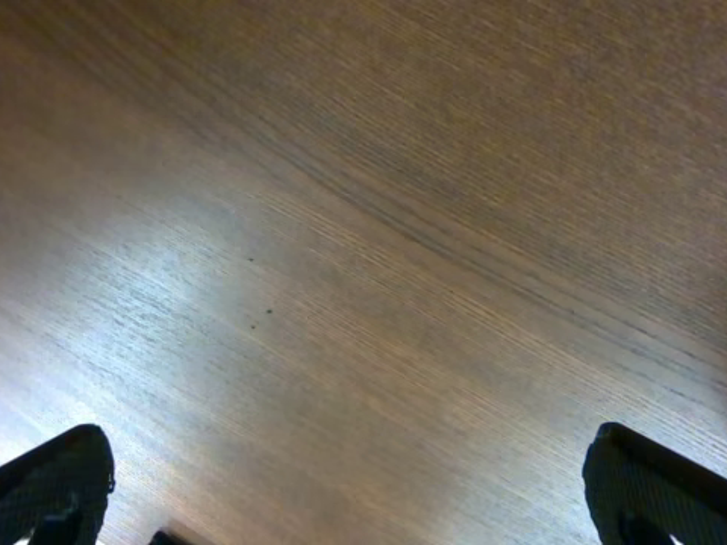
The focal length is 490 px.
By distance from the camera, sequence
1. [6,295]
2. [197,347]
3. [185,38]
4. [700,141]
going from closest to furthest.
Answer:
[700,141] → [185,38] → [197,347] → [6,295]

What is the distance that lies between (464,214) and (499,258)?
0.028m

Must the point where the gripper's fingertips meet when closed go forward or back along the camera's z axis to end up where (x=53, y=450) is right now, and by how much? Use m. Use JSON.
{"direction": "back", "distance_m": 0.017}

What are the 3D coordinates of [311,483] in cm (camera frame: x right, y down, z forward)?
(-3.6, 14.5, 33.5)

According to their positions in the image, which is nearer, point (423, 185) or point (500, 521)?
point (423, 185)

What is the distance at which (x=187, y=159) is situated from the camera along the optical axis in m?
0.278

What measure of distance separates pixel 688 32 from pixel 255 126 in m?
0.199

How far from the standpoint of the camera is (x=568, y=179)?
0.227 meters

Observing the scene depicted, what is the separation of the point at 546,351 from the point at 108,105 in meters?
0.280

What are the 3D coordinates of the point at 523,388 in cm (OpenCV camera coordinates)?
(8.7, 6.3, 26.8)

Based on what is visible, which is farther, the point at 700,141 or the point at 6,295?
the point at 6,295

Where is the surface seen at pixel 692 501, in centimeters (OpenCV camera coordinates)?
(4.5, 3.1, 6.7)

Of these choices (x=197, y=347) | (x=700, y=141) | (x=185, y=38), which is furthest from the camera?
(x=197, y=347)

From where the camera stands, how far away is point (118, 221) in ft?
1.002

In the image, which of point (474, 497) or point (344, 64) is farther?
point (474, 497)

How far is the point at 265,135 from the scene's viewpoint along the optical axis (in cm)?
26.0

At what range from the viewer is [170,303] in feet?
1.036

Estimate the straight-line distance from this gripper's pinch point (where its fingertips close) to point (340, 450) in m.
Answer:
0.238

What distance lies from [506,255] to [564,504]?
0.156 metres

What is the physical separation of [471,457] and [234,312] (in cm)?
16.9

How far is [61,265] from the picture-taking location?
331mm

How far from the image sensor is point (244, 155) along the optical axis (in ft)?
0.878

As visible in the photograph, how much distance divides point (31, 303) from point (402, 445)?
282 millimetres

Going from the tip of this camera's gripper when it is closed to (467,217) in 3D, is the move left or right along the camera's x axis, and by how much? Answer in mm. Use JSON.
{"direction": "right", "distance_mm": 54}

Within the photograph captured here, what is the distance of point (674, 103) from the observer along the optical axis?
0.206 metres

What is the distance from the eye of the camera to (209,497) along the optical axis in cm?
36.9

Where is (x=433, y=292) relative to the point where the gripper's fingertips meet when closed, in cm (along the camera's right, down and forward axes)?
(4.0, -2.3, 16.9)
